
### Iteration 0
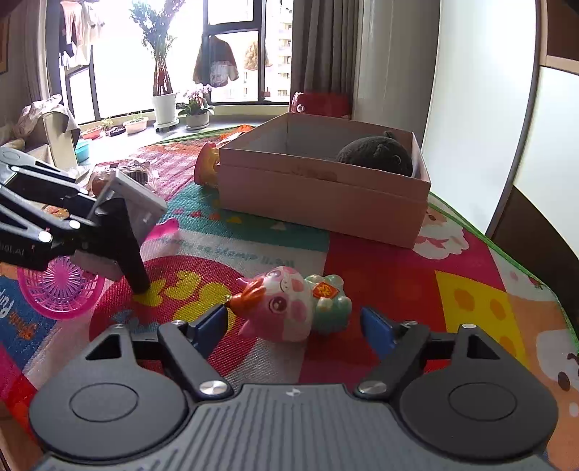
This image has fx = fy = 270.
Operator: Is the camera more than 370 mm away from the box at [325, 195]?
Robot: no
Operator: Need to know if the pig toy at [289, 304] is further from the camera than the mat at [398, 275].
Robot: no
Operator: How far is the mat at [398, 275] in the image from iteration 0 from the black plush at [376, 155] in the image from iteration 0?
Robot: 125 mm

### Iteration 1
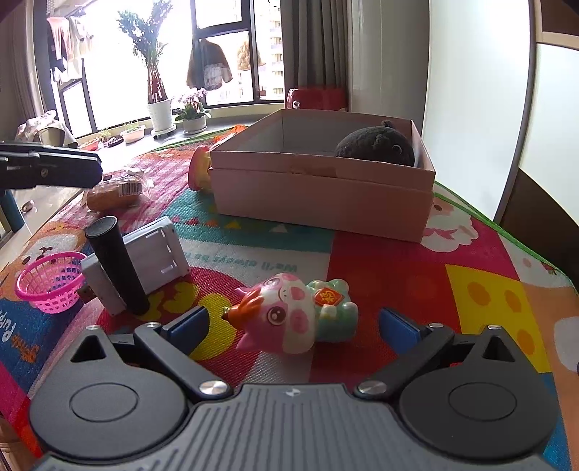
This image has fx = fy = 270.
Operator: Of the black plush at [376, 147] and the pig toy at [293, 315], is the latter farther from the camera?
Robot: no
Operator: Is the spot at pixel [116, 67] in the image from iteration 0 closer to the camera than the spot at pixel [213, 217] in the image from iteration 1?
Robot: no
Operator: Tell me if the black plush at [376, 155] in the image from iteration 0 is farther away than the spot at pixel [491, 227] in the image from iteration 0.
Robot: no
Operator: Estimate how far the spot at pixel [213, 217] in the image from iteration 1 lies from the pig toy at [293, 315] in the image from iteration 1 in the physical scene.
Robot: 179 mm
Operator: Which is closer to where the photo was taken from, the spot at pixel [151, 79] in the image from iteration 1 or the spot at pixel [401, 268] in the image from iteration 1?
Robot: the spot at pixel [401, 268] in the image from iteration 1
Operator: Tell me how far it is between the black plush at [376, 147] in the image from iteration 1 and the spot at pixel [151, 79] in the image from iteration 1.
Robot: 3224 mm
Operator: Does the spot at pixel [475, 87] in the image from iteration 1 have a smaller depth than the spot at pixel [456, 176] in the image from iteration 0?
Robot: yes
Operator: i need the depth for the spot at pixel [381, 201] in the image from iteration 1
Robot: 208 mm
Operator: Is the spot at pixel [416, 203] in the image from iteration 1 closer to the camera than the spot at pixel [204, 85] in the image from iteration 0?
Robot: yes
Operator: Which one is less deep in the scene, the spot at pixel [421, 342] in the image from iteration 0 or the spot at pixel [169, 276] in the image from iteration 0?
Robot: the spot at pixel [421, 342] in the image from iteration 0
